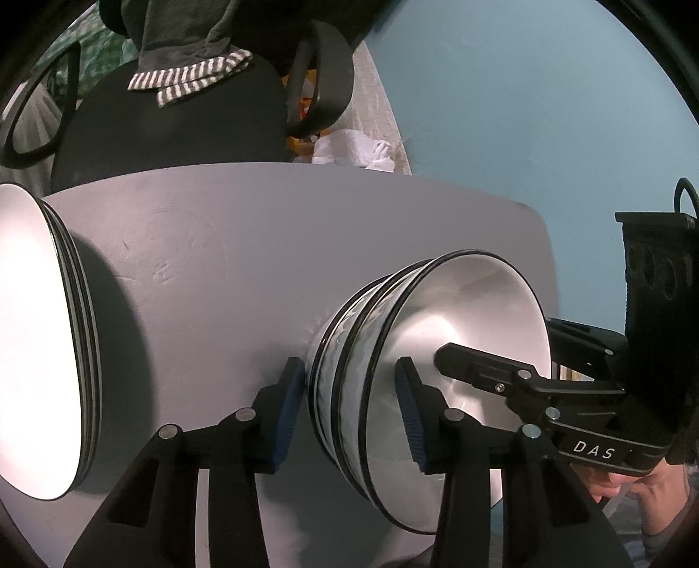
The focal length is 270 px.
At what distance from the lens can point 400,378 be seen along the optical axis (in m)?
0.108

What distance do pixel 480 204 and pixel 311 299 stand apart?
214 mm

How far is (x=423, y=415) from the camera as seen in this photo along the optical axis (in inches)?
3.04

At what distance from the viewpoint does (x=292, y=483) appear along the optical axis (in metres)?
0.141

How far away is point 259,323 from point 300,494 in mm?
120

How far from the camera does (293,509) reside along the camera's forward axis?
0.138 metres

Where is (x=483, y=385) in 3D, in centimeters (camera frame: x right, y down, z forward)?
(6.4, 4.3, 11.0)

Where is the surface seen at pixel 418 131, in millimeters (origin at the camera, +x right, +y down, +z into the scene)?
(168, -385, 532)

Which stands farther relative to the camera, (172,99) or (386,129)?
(386,129)

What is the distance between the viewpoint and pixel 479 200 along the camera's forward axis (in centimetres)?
25.2

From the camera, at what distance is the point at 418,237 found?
8.08 inches

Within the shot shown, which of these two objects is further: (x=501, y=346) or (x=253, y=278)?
(x=253, y=278)

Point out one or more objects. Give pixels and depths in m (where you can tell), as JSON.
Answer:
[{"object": "black office chair", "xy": [175, 131], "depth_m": 0.315}, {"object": "white bag", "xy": [354, 147], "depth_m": 0.573}, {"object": "striped cloth", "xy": [192, 83]}, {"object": "grey table", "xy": [262, 240], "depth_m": 0.152}, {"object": "blue wall", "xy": [524, 109], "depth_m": 0.292}]

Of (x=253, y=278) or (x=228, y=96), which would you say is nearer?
(x=253, y=278)

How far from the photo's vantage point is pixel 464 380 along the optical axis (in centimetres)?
12.1

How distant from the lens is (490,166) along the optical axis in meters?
0.396

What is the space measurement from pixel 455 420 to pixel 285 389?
6.2 centimetres

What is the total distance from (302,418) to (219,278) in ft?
0.318
